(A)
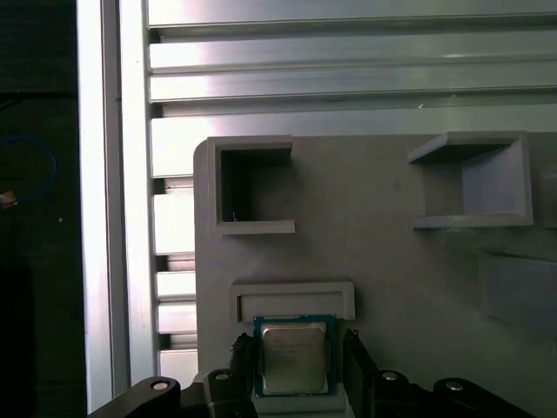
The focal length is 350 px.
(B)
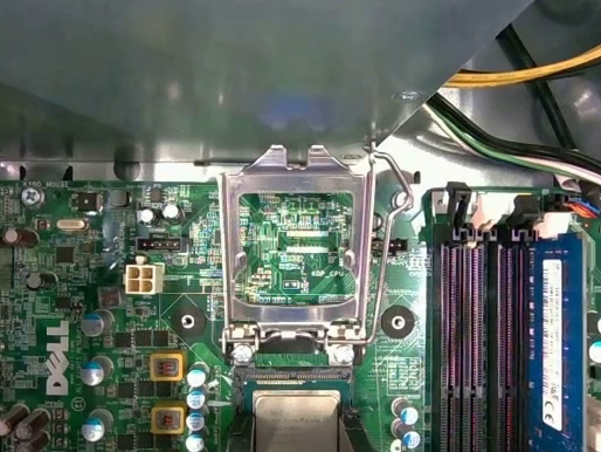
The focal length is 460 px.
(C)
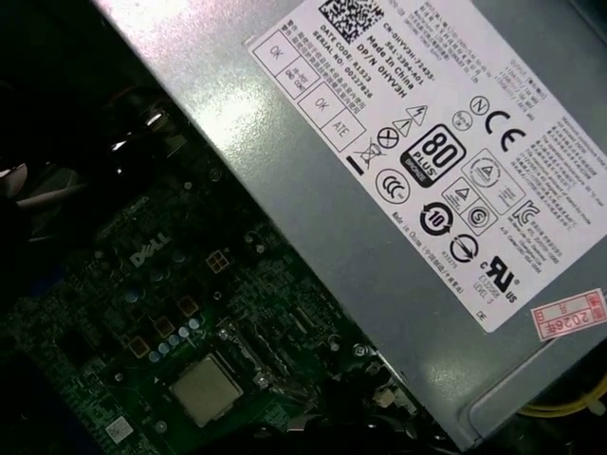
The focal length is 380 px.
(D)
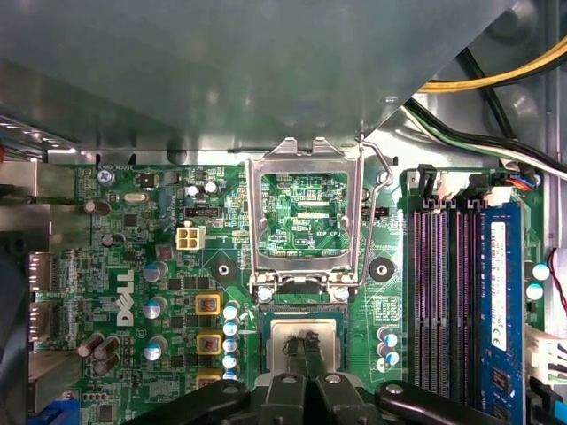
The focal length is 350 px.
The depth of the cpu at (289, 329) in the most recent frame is 15.6 cm.
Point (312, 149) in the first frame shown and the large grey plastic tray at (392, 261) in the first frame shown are 6.9 cm apart.
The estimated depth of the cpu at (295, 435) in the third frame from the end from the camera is 15.4 cm.
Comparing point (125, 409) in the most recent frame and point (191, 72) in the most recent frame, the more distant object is point (125, 409) in the most recent frame.
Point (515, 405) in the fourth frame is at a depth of 13.9 cm.
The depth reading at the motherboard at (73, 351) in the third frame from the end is 15.8 cm.
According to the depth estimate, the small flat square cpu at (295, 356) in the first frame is 15.5 cm from the camera.
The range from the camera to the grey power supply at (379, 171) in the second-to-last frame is 7.8 cm.
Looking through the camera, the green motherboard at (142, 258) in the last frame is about 16.6 cm away.
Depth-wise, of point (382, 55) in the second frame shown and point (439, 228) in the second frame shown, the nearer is point (382, 55) in the second frame shown.
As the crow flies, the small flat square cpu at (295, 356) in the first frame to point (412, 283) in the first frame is 6.9 cm.
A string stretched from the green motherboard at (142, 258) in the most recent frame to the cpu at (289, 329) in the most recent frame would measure 7.7 cm.
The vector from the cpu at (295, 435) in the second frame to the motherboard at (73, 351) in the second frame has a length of 8.4 cm.
